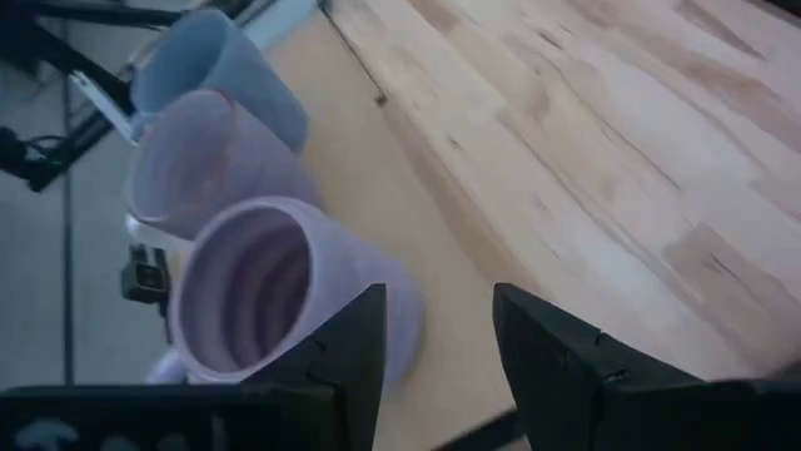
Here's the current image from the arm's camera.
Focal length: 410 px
Relative to the camera, the mug at (193,63) sits at a depth of 30cm.
Along its own axes, the gripper should go toward the mug at (193,63) by 17cm to the left and 7cm up.
